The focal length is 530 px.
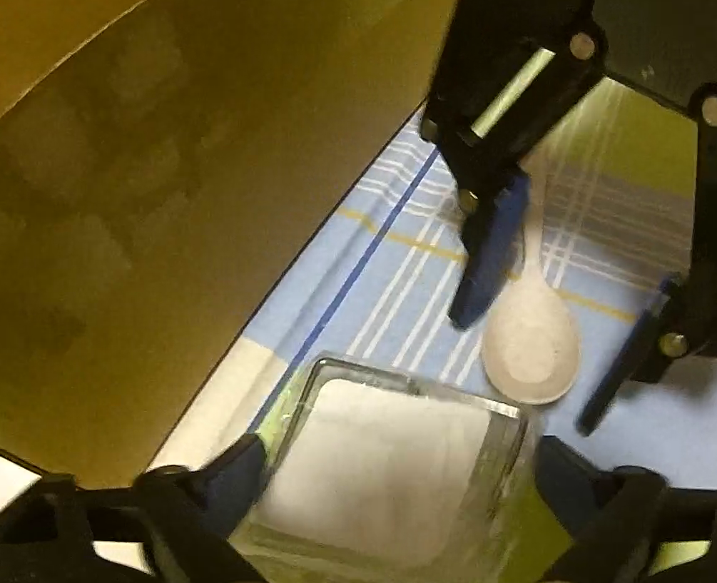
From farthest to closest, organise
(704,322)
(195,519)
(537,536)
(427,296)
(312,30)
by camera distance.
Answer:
(427,296) > (312,30) > (537,536) > (704,322) > (195,519)

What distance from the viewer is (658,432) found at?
0.152m

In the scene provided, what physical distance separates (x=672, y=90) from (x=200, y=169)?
12.5 centimetres

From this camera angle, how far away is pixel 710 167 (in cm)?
9.6

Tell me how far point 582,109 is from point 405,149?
9.3cm

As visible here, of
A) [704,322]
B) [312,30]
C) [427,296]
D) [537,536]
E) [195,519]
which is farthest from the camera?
[427,296]

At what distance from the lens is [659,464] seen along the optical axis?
0.145 metres

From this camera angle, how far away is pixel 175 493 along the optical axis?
8.8 centimetres

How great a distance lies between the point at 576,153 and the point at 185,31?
0.179 meters

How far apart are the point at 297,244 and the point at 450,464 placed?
4.18 inches

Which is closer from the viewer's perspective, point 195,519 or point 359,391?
point 195,519

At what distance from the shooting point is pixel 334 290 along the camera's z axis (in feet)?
0.677

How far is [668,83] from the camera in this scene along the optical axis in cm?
9.6

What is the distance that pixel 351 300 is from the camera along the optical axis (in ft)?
0.664

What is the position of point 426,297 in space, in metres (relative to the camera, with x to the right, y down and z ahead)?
(0.026, 0.002, 0.198)

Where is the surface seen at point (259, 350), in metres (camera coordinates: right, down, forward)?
(-0.037, 0.022, 0.196)

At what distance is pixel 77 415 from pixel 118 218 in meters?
0.056

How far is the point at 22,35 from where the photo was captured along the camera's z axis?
24.3 centimetres

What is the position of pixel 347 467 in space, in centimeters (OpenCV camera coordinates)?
(-0.4, 5.3, 15.6)

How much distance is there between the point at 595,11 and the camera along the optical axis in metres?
0.102

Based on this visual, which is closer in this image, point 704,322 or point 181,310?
point 704,322

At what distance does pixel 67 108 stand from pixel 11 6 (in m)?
0.227

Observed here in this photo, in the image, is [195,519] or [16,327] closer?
[195,519]
